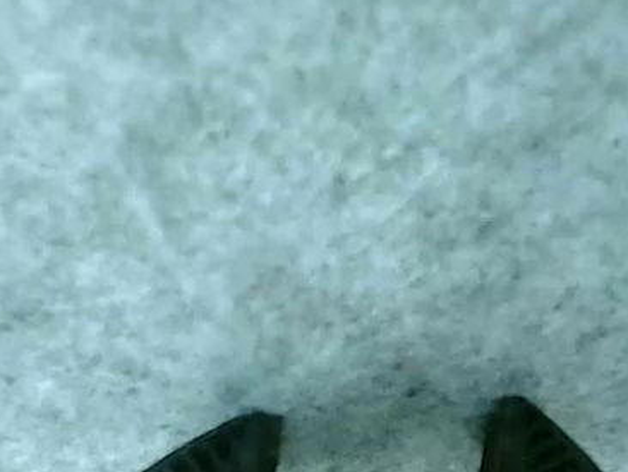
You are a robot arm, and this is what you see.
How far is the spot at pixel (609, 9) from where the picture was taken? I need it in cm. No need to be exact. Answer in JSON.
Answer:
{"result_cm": 8}
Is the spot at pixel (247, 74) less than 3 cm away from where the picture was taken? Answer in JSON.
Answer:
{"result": false}
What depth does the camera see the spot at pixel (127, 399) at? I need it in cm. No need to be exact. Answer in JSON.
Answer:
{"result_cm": 11}
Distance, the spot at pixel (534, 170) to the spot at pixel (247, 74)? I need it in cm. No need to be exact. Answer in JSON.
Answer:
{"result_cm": 4}
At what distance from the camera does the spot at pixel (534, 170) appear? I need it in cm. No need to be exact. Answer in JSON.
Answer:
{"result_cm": 9}
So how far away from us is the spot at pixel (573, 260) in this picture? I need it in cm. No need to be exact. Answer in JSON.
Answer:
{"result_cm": 10}
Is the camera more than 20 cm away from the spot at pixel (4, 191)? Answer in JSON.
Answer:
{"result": false}
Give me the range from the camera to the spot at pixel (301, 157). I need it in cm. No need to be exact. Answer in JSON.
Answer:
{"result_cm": 9}
